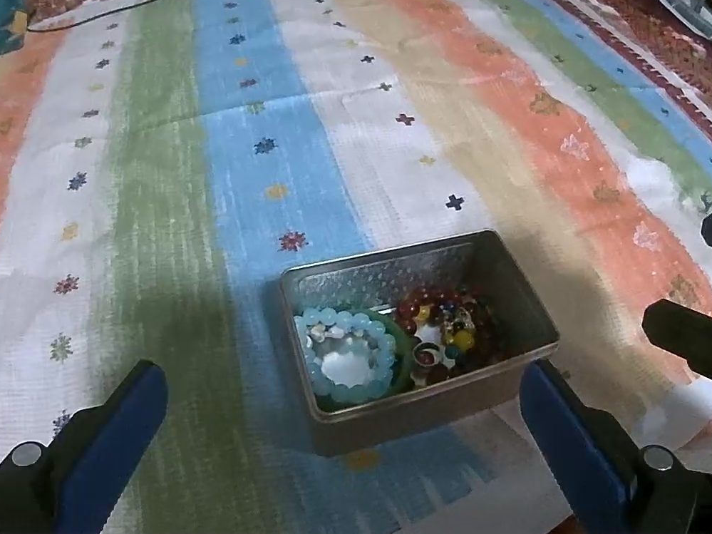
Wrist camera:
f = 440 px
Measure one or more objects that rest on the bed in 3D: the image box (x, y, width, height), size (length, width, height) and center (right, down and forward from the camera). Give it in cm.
rectangular metal tray: [279, 230, 280, 226], [14.6, 10.6, 6.3], [3.4, 4.4, 25.8] cm

